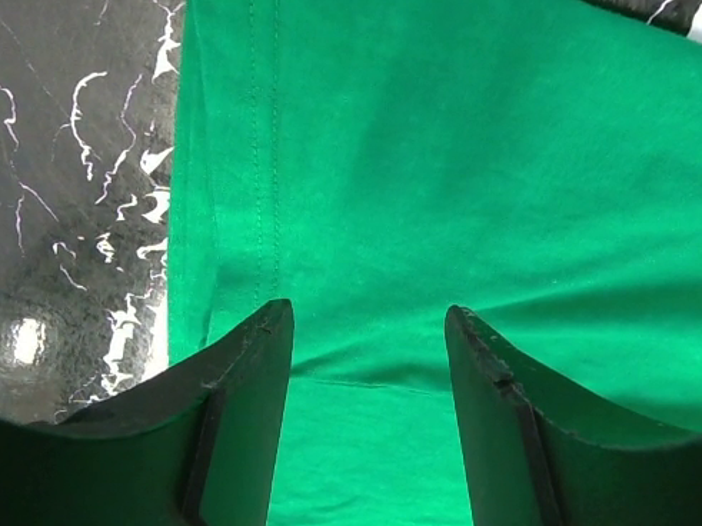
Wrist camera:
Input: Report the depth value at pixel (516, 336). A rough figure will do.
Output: approx. 204 mm
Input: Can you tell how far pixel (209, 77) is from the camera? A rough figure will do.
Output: approx. 159 mm
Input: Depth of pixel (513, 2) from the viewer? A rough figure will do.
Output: approx. 141 mm
